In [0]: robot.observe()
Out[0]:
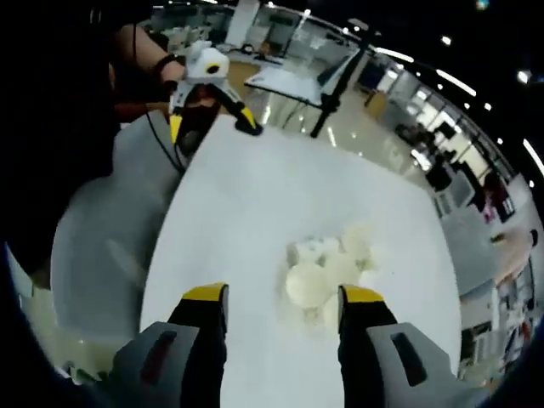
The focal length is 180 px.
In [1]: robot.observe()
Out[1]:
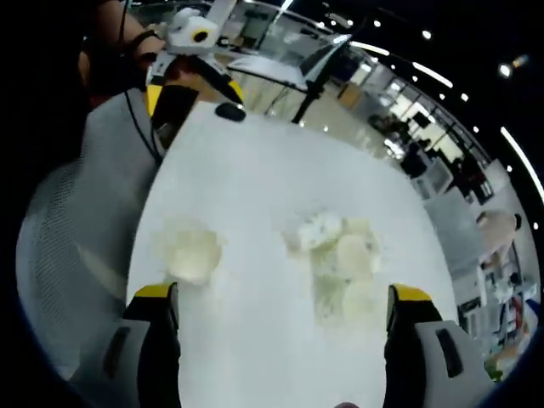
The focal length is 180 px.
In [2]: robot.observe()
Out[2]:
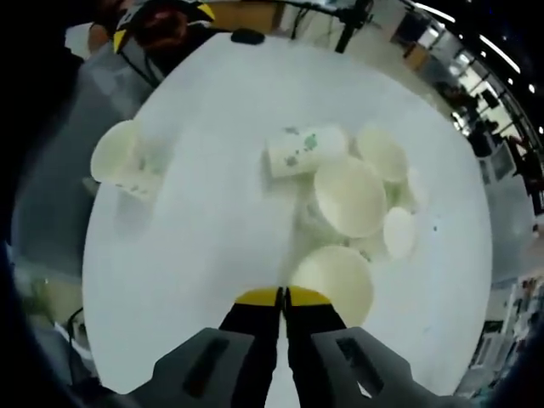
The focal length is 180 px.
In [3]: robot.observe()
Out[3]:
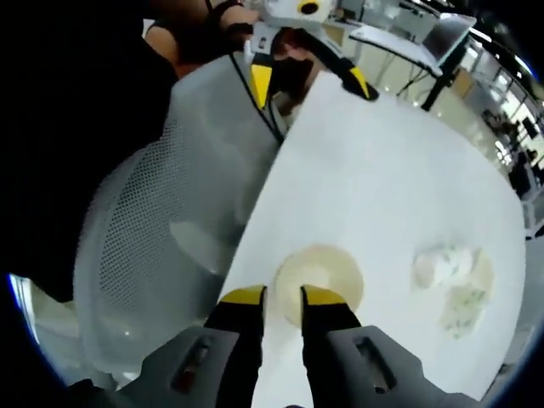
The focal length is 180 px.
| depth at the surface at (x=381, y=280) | 8 inches. |
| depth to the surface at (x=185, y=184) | 8 inches. |
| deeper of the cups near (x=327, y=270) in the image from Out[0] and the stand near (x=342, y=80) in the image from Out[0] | The stand. |
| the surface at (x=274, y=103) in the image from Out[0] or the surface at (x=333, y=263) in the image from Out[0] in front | The surface at (x=333, y=263) in the image from Out[0]. |
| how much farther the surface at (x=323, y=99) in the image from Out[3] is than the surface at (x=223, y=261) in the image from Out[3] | 4 inches. |
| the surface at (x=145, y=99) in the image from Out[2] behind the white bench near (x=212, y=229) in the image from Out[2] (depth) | 2 inches. |
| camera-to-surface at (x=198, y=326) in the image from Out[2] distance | 6 inches. |
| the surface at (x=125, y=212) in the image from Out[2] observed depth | 7 inches. |
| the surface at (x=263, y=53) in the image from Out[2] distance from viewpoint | 12 inches. |
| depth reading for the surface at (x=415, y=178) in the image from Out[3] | 11 inches. |
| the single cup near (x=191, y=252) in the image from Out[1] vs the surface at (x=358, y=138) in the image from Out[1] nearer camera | The single cup near (x=191, y=252) in the image from Out[1]. |
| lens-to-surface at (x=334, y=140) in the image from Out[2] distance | 7 inches. |
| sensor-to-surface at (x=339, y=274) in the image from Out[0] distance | 11 inches. |
